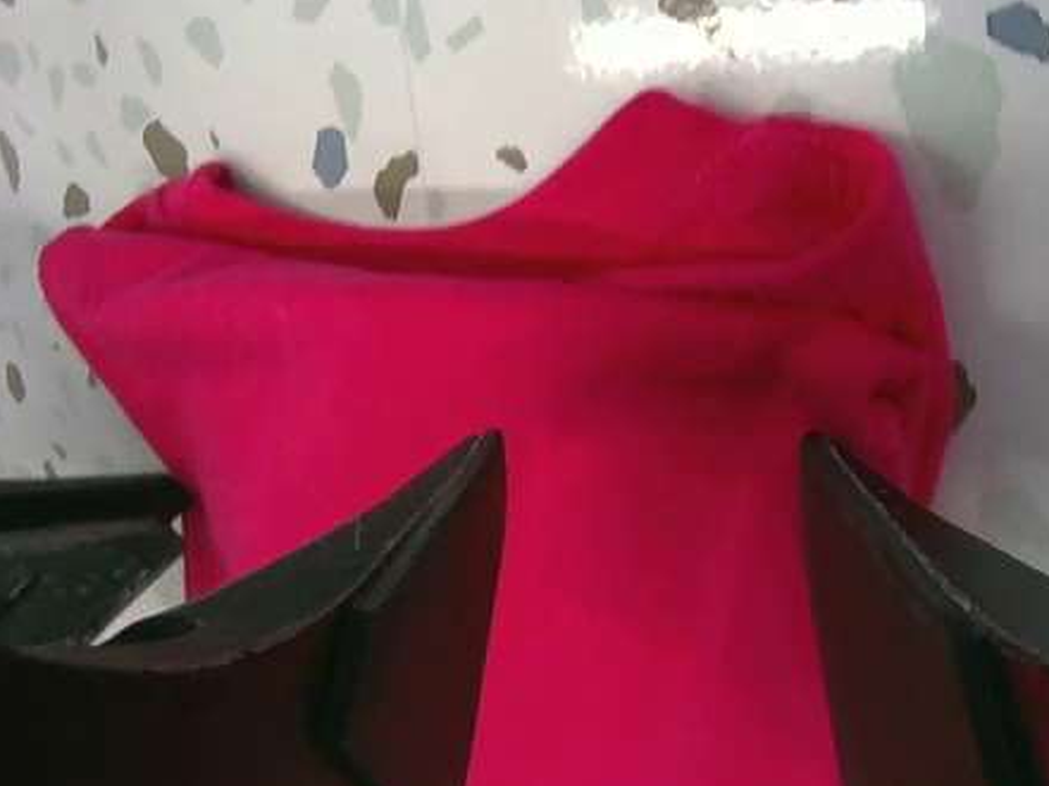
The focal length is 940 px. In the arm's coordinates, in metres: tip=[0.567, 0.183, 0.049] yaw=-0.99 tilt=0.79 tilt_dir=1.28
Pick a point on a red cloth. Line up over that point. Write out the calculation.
Red cloth: at (711, 291)
Going straight down, the gripper lands at: (703, 415)
Error right in the image ~ 0.001 m
Error up in the image ~ 0.022 m
Image right, in the arm's axes = (cos(yaw), sin(yaw)) = (cos(-0.99), sin(-0.99)) = (0.549, -0.836)
Image up, in the arm's axes = (-sin(yaw), cos(yaw)) = (0.836, 0.549)
Move = error right * image right + error up * image up = 0.001 * (0.549, -0.836) + 0.022 * (0.836, 0.549) = (0.019, 0.011) m
New position = tip + move = (0.567, 0.183) + (0.019, 0.011) = (0.586, 0.194) m
Distance to move = sqrt(0.019**2 + 0.011**2) = 0.022 m
Lined up before the move (within 0.02 m)? 0.022 >= 0.02, so no
